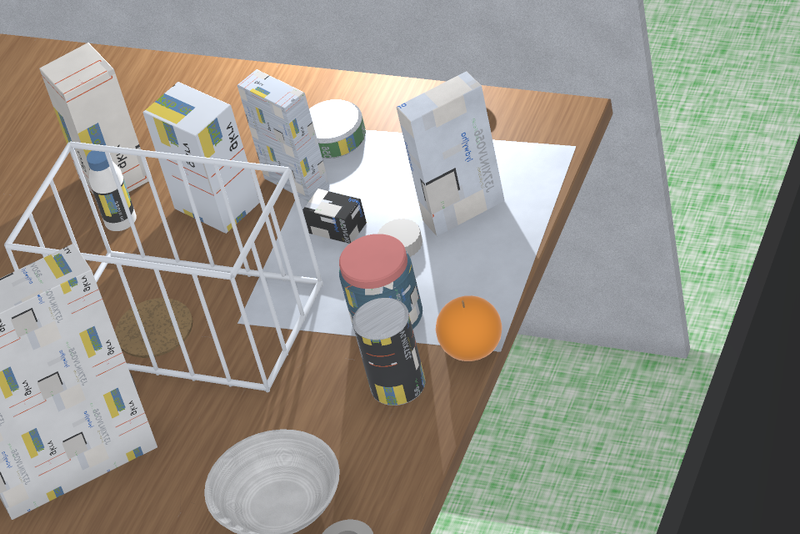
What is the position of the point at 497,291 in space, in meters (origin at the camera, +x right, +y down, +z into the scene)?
(0.119, 0.030, 2.963)

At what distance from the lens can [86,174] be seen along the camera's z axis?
3200 millimetres

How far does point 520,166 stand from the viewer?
3.12m

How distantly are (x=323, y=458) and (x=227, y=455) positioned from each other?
11.2cm

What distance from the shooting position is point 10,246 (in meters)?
2.88

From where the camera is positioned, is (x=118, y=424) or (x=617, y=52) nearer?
(x=118, y=424)

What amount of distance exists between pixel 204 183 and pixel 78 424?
1.365 feet

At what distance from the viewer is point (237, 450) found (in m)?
2.80

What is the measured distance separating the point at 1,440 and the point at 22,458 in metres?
0.04

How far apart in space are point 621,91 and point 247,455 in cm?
84.6

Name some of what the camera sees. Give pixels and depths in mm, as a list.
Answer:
- can (389, 351): 2790 mm
- box (451, 153): 2979 mm

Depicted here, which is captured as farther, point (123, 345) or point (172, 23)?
point (172, 23)

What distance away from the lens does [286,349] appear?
115.82 inches

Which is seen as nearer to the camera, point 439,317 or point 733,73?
point 439,317

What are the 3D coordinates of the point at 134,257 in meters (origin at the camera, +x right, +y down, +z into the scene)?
(-0.340, -0.012, 3.111)

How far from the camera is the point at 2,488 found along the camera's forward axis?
280.0 centimetres

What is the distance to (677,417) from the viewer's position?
3.60 metres

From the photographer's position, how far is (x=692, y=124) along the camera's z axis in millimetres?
4053
